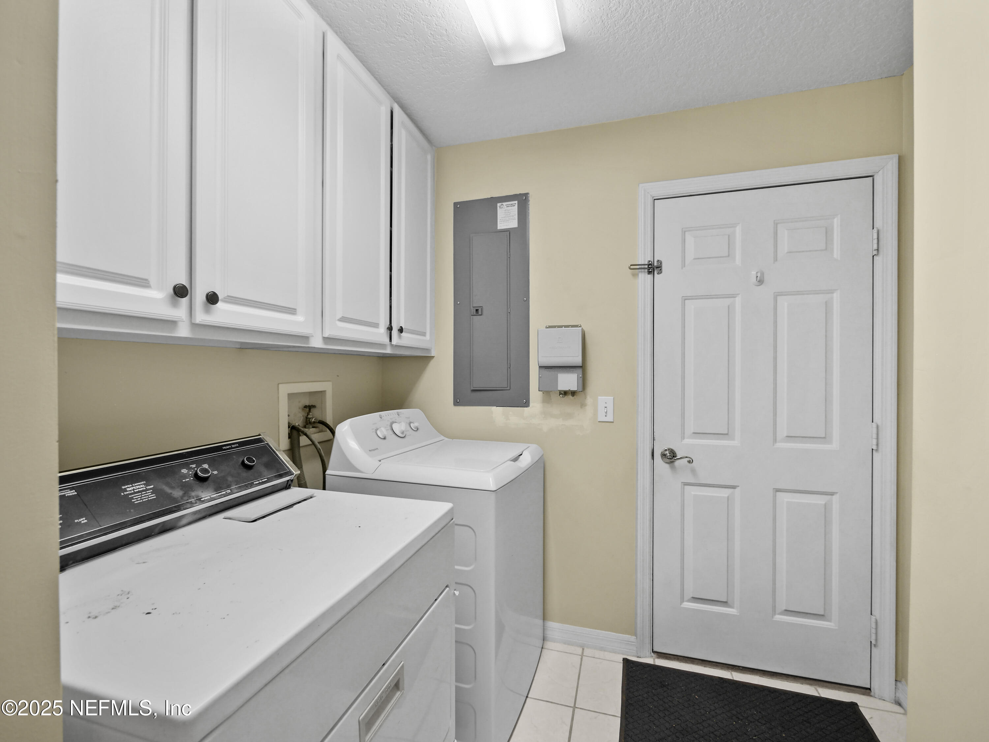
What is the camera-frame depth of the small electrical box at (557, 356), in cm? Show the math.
Edges: (561, 325), (561, 396)
Actual size across the line of sight ~ 32.5 cm
Apparent size = 396 - 325 = 71 px
Focal length ~ 400 px
Distance from the camera = focal length * actual size / apparent size = 400 * 32.5 / 71 = 183.1 cm
